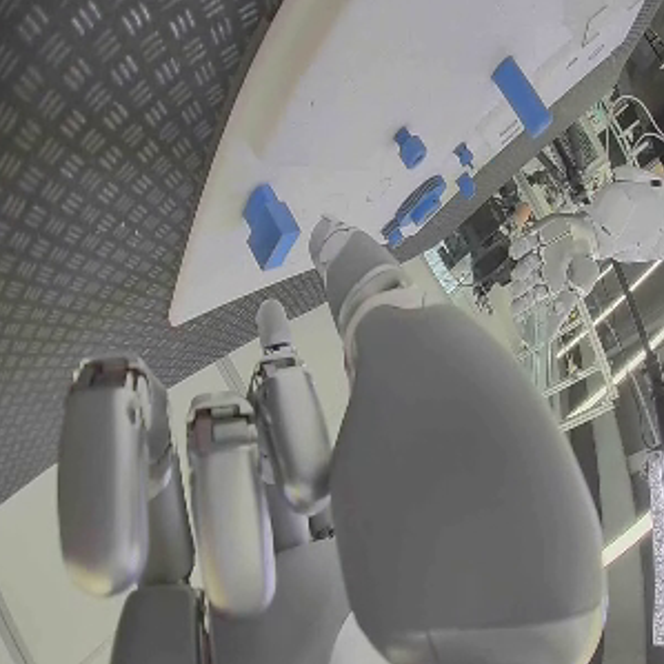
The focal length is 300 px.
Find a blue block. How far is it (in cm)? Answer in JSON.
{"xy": [272, 225], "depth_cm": 11.9}
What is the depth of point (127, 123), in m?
0.06
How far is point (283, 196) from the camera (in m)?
0.14
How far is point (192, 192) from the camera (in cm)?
10.2
